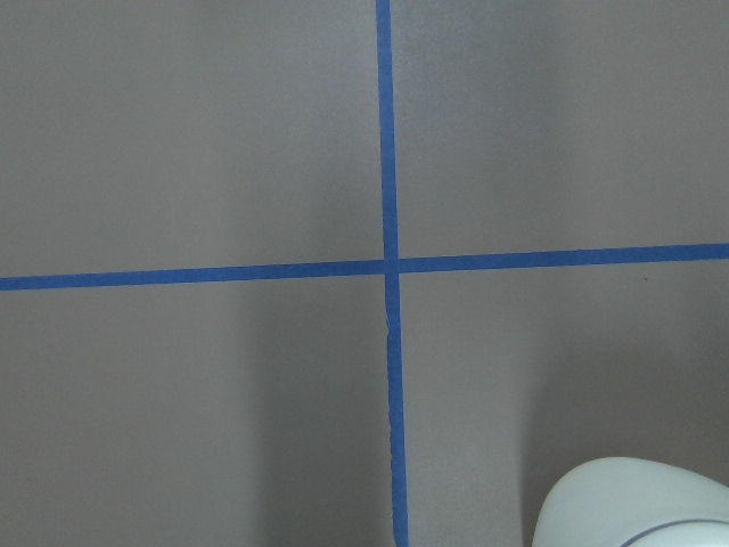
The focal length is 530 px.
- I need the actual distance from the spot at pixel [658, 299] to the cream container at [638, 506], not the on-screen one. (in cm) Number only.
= 14.8
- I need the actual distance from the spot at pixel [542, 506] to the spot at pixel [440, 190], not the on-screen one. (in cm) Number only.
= 21.2
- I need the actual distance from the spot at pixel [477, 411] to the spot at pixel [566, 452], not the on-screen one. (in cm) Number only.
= 6.1
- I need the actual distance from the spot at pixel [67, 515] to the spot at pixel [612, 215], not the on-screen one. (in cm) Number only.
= 43.6
